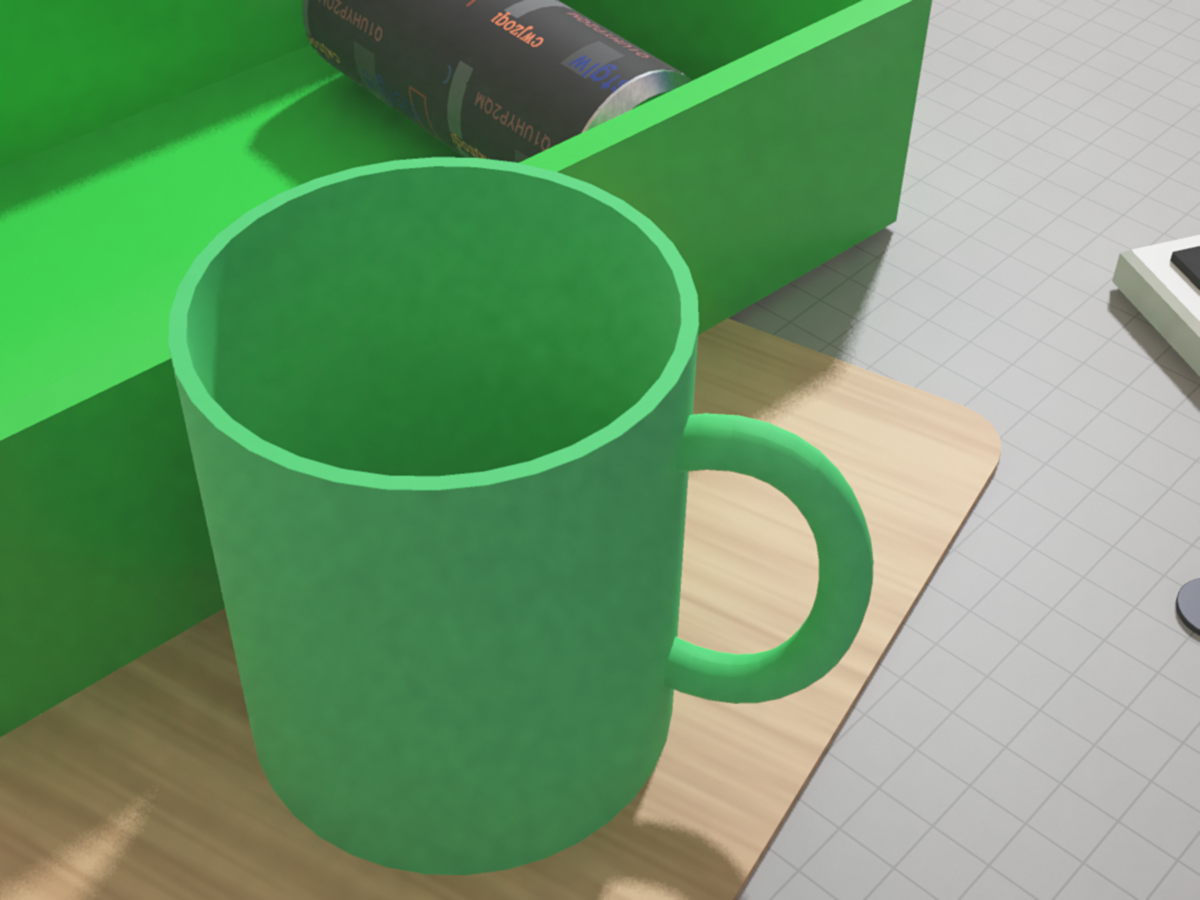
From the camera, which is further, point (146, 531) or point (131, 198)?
point (131, 198)

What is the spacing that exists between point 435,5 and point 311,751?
0.247 meters

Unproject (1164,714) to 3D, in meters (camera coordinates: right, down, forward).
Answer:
(0.124, 0.058, 0.368)

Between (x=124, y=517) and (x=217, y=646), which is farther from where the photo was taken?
(x=217, y=646)

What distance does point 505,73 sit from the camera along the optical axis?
18.17 inches

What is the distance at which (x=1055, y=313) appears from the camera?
469mm

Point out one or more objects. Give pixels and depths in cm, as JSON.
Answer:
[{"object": "can", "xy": [488, 68], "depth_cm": 46.5}]

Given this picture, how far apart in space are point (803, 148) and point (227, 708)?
207 millimetres

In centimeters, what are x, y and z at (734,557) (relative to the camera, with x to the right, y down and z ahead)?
(3.2, 2.5, 39.7)

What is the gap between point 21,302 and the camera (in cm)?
45.9

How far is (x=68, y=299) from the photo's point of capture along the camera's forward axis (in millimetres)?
460

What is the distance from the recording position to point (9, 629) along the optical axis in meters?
0.342

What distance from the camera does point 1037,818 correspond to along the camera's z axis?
1.141ft

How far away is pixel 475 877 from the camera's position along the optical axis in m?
0.333

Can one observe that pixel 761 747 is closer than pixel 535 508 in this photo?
No

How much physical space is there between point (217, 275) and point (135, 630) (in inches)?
3.96

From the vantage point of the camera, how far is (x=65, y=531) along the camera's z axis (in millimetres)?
338

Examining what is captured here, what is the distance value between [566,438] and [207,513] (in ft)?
0.300
